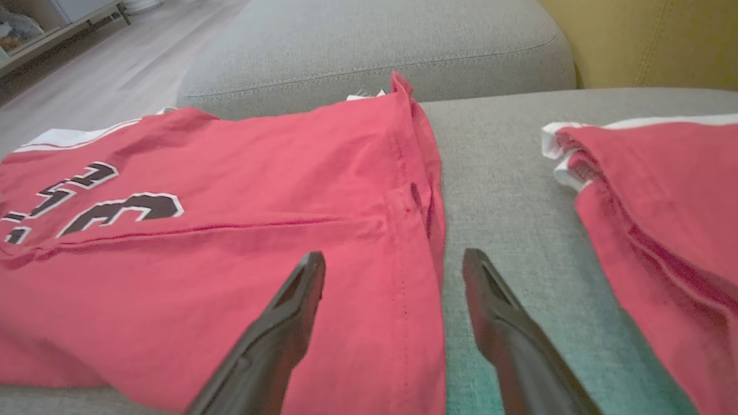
The distance between the lens and the surface at [116, 302] is 5.8 in.
From the viewpoint of this photo, the garment near [221, 268] is 6.2 in away.
Seen from the camera, the yellow backrest near [673, 18] lies at a depth of 12.1 in.
Relative to the camera, the surface at [127, 130] sits at a depth of 11.1 in.
